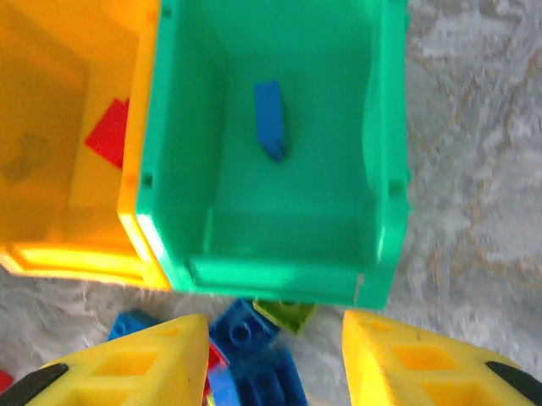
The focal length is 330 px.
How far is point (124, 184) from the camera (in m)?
0.160
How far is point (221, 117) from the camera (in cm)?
23.2
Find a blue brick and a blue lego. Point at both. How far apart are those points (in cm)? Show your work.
Blue brick: at (130, 321), depth ~ 21.5 cm
Blue lego: at (268, 97), depth ~ 19.9 cm
Difference across the image ~ 16.7 cm
Depth difference = 21.5 - 19.9 = 1.6 cm
Straight-line distance = sqrt(difference across the image**2 + depth difference**2) = sqrt(16.7**2 + 1.6**2) = 16.8 cm
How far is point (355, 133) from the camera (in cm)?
21.7
